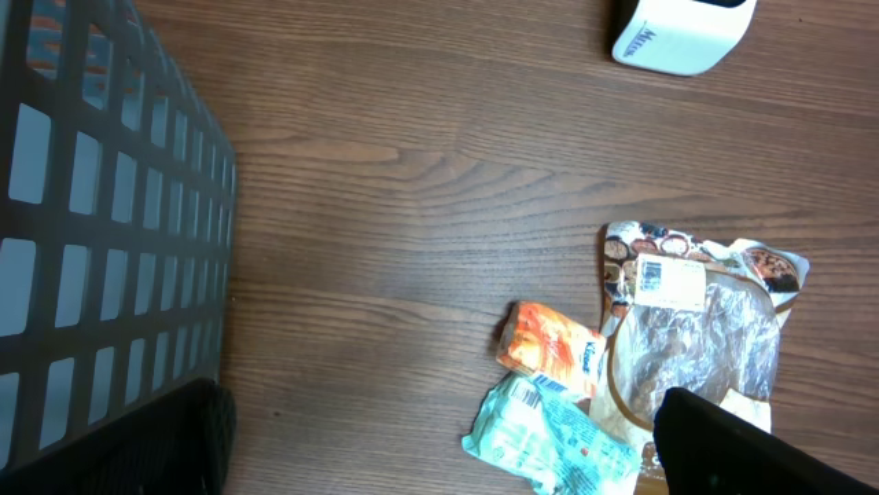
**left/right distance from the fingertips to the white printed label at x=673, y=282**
Estimate: 17.9 centimetres right.

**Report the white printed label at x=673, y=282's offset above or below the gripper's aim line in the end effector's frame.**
Move the gripper 10.2 centimetres down.

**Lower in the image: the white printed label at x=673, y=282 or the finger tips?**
In the image, the finger tips appear lower than the white printed label at x=673, y=282.

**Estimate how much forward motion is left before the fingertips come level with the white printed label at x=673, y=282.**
Roughly 22.5 centimetres ahead of the tips.

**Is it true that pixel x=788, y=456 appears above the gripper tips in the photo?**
No.

